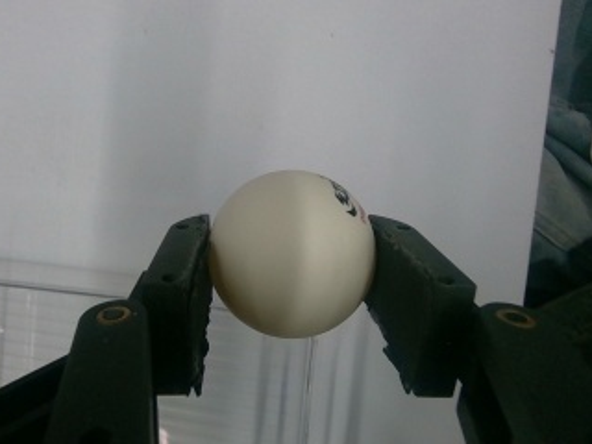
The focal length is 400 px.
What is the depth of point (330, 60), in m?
0.26
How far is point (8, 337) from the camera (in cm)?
30.4
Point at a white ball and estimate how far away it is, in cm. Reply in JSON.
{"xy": [293, 246], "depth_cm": 7.2}
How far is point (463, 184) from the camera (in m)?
0.25
